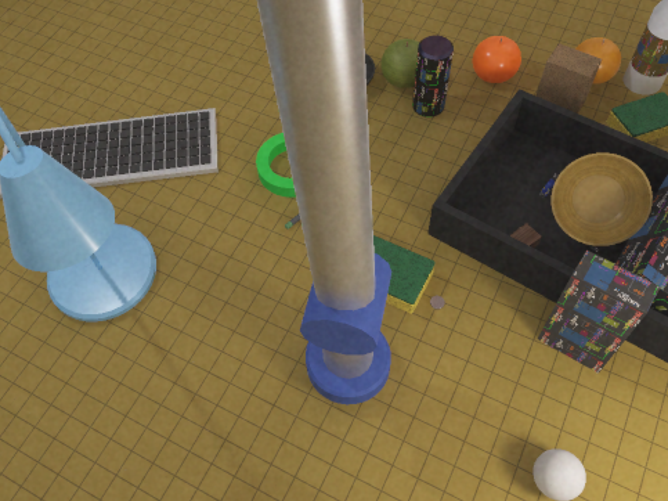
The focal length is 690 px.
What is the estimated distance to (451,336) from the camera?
3.077 feet

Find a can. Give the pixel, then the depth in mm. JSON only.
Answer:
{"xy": [432, 75], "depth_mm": 1054}

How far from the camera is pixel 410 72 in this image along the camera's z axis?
1120 mm

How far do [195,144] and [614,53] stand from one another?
687mm

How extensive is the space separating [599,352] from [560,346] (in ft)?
0.18

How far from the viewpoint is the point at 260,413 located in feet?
2.92

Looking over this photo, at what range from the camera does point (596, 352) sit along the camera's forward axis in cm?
87.2

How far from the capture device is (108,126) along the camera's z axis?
3.711 ft

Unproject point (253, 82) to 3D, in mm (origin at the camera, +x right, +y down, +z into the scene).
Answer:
(-141, -296, 1194)

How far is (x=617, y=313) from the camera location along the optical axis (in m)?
0.79

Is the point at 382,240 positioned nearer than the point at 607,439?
No

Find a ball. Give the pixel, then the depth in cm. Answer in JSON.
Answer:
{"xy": [559, 475], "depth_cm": 79.0}

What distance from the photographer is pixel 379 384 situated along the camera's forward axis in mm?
873

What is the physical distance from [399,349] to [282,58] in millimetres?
577

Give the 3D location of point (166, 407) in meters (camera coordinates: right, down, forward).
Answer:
(-0.219, 0.205, 0.895)

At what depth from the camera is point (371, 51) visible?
122.3cm

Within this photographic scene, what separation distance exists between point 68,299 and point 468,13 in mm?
861

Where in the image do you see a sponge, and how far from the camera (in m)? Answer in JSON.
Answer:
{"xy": [647, 118], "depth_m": 1.081}
